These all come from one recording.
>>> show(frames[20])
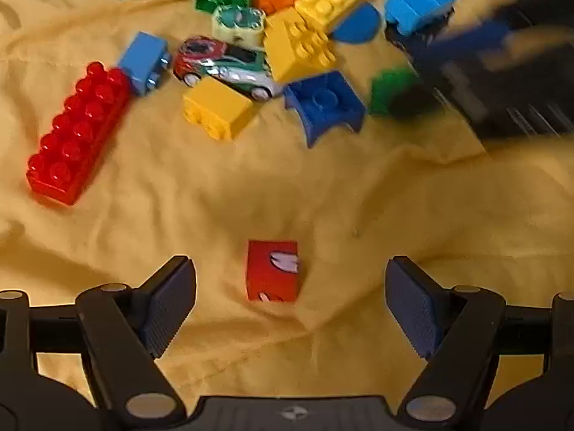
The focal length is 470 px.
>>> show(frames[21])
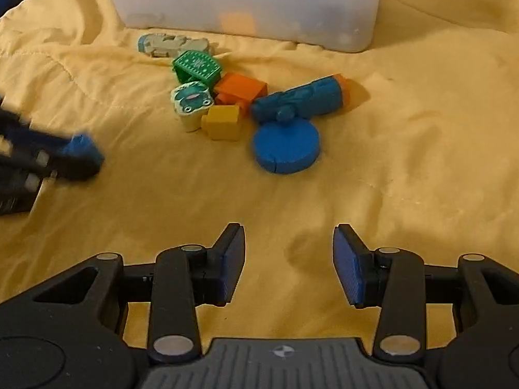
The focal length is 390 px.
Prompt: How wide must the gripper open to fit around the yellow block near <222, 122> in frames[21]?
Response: 25 mm.

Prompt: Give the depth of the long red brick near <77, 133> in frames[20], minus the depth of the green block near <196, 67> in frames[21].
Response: -48 mm.

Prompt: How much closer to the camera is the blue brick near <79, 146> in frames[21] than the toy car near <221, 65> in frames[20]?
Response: 40 mm.

